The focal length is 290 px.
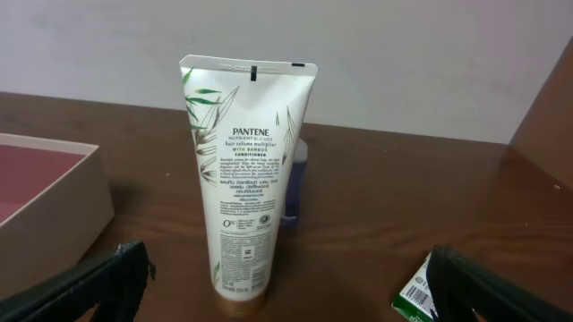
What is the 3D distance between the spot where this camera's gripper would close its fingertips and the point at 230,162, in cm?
9.4

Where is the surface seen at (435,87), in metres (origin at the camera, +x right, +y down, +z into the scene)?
(0.303, -0.145, 0.577)

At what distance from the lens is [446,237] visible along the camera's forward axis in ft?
1.21

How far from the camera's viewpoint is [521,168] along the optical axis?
56.8cm

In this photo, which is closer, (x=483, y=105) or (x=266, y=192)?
(x=266, y=192)

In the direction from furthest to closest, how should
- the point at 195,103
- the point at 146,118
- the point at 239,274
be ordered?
the point at 146,118, the point at 239,274, the point at 195,103

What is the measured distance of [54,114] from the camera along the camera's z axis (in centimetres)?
52.1

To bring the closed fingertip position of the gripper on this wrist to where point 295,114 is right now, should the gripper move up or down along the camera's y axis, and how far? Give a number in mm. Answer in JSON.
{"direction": "up", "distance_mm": 63}

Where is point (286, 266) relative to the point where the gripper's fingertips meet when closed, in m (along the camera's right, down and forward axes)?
(0.002, 0.076, 0.205)

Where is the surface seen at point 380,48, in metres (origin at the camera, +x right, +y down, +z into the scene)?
(0.178, -0.206, 0.537)

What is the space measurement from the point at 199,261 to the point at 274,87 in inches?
8.18

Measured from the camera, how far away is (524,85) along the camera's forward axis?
576mm

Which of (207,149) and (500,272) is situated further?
(500,272)

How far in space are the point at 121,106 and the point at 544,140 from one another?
2.801ft

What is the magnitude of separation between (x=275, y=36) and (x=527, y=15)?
448 millimetres

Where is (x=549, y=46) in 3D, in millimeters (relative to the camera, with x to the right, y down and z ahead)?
(494, -212, 537)

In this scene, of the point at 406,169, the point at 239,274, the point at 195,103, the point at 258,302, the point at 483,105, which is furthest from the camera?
the point at 483,105

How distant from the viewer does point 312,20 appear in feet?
1.67

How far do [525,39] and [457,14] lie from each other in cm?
14.7

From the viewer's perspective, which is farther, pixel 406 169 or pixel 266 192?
pixel 406 169

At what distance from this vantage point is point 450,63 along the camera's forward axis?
21.75 inches

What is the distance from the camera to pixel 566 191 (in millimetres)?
509

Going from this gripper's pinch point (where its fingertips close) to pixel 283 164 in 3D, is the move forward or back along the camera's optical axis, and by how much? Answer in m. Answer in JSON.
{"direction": "forward", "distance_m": 0.093}

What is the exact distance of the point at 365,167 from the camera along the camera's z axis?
49.5cm

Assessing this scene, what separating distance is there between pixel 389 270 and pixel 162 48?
1.706ft

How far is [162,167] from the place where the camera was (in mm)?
422

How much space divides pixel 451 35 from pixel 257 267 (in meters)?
0.54
